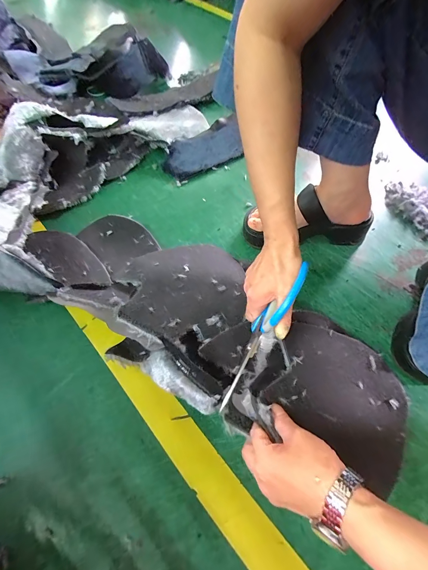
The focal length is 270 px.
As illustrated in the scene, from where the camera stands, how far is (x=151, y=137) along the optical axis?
1.970ft

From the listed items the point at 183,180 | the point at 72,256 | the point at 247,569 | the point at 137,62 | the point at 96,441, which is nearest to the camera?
the point at 247,569

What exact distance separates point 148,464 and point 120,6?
1.521 meters

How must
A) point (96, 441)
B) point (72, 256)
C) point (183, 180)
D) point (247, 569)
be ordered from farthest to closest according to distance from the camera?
point (183, 180) → point (72, 256) → point (96, 441) → point (247, 569)

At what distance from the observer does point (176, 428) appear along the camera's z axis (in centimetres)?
35.9

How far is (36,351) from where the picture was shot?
0.410 meters

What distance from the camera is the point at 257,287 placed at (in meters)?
0.326

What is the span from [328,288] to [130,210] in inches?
15.77

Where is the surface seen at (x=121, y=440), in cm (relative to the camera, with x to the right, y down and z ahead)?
(-11.9, 20.1, 35.1)

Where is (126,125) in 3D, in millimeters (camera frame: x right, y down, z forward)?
(-188, -345, 588)

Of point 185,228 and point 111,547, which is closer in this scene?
point 111,547

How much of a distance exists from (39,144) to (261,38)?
467mm

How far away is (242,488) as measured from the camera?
328 millimetres

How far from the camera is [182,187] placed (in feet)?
1.922

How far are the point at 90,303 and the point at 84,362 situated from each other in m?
0.092

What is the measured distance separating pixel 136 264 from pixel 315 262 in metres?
0.312

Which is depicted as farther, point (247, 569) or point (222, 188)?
point (222, 188)

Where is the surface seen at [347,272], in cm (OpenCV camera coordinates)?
(23.8, -2.2, 48.3)

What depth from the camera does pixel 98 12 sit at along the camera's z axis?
1.156 metres

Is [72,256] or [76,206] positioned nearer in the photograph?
[72,256]

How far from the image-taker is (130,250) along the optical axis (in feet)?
1.579

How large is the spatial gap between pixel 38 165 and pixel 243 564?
0.680 metres

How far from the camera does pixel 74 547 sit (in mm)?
302
